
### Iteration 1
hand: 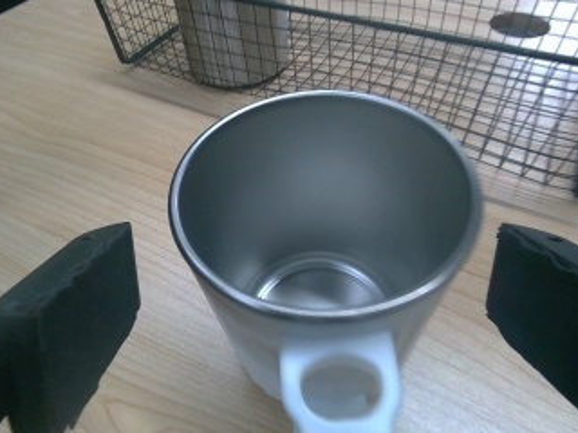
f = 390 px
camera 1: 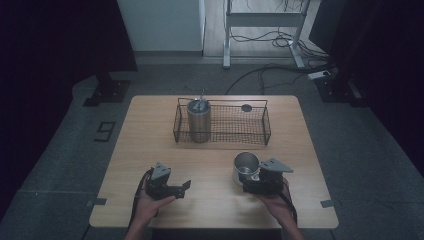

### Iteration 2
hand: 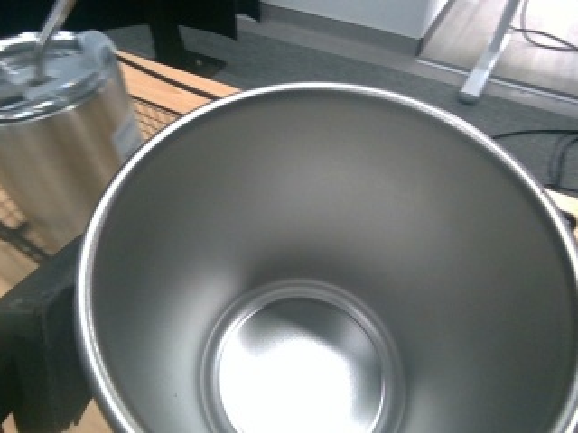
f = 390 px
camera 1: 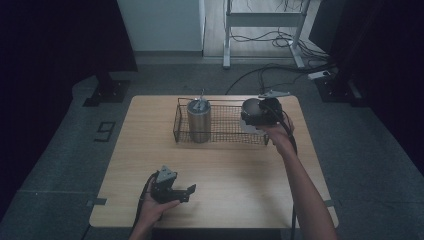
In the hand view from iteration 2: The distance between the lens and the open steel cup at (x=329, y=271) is 4.3 inches.
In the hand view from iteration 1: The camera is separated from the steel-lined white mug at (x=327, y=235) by 6.9 inches.
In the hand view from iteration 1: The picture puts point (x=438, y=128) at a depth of 4.6 inches.
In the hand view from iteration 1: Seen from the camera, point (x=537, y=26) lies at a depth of 13.9 inches.
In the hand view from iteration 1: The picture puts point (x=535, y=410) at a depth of 6.5 inches.
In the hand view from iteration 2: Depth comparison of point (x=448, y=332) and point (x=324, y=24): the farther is point (x=324, y=24).
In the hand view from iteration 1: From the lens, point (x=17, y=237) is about 9.4 inches away.
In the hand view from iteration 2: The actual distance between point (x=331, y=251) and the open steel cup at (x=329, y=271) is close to 0.3 inches.
